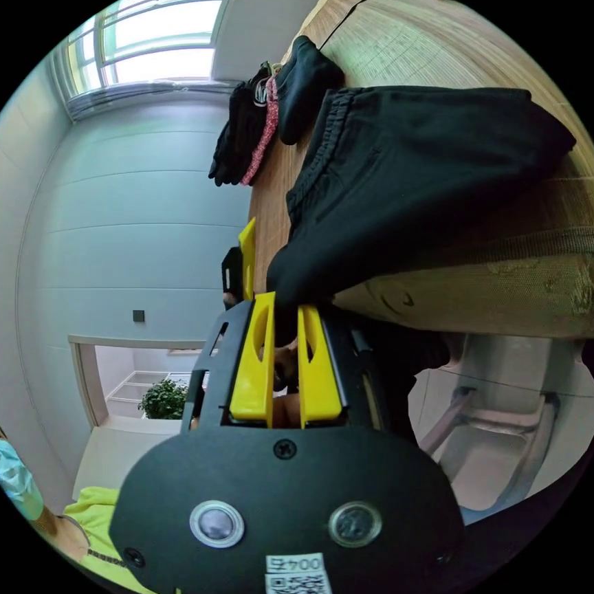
Prompt: i need the depth for point (219, 201)
Roughly is fine.
Response: Depth: 1504 millimeters.

Prompt: i need the depth for point (195, 332)
Roughly is fine.
Response: Depth: 1428 millimeters.

Prompt: i need the depth for point (319, 463)
Roughly is fine.
Response: Depth: 40 millimeters.

Prompt: i need the depth for point (179, 218)
Roughly is fine.
Response: Depth: 1368 millimeters.

Prompt: i need the depth for point (210, 460)
Roughly is fine.
Response: Depth: 38 millimeters.

